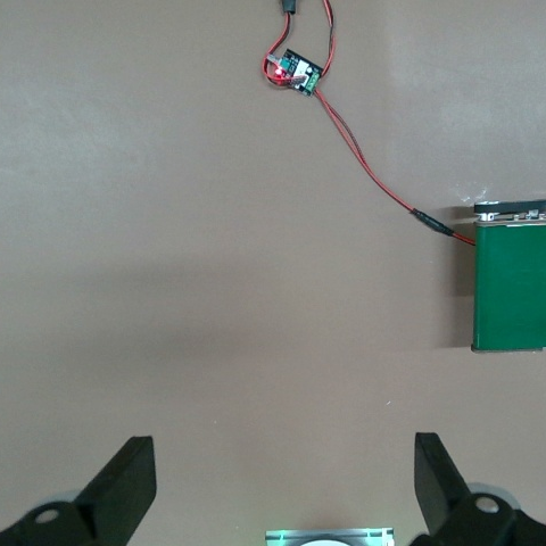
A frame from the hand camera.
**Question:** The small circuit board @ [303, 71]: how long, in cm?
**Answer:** 5.0 centimetres

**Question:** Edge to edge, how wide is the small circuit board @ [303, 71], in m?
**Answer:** 0.035 metres

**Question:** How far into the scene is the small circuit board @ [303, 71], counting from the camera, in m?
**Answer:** 0.515 metres

